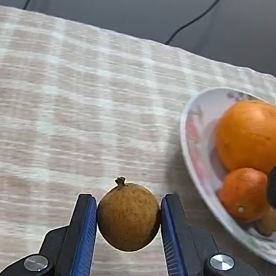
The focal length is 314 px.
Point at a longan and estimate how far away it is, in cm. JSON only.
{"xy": [128, 216], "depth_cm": 11.7}
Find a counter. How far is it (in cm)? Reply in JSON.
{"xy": [13, 142], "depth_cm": 20.3}
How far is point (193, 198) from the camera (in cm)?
23.1
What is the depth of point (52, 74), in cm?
25.9
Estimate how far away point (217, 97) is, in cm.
28.0
